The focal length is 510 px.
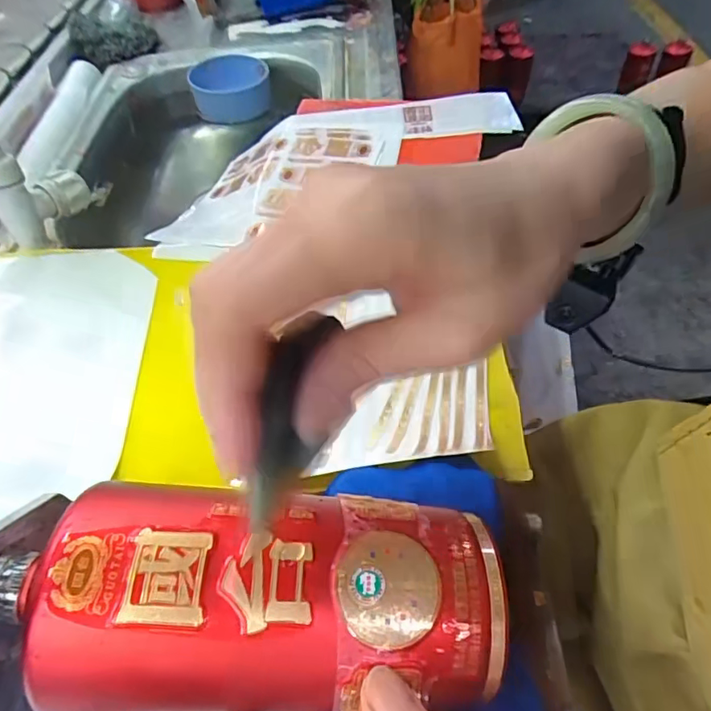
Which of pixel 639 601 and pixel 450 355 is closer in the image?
pixel 450 355

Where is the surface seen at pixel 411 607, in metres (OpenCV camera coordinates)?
(0.020, 0.089, 0.182)

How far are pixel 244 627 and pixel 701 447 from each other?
0.574 feet

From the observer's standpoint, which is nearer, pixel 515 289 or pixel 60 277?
pixel 515 289

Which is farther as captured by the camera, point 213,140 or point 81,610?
point 213,140

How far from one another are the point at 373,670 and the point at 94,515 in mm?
121

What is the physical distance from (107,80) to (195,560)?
0.774m

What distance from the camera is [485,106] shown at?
0.597 m

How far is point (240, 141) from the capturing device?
0.763 meters

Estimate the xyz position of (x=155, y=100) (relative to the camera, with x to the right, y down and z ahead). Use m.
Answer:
(-0.290, -0.370, 0.744)

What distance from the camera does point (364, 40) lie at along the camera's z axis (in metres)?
0.754

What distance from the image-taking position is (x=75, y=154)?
2.058 ft

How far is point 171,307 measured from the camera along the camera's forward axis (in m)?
0.451

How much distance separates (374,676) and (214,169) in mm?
718

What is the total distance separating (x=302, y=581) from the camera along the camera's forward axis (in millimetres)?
180

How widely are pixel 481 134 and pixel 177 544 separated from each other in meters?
0.536

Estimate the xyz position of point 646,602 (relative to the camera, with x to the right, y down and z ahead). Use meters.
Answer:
(0.163, 0.139, 0.288)

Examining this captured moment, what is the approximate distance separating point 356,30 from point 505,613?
0.841m

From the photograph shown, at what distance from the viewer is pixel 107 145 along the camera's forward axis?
0.703m

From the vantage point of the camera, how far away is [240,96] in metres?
0.713

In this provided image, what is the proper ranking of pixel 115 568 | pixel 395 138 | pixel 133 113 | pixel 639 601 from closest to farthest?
pixel 115 568 < pixel 639 601 < pixel 395 138 < pixel 133 113

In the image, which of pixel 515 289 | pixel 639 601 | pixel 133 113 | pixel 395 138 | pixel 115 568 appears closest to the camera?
pixel 515 289

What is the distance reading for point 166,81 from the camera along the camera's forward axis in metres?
0.746
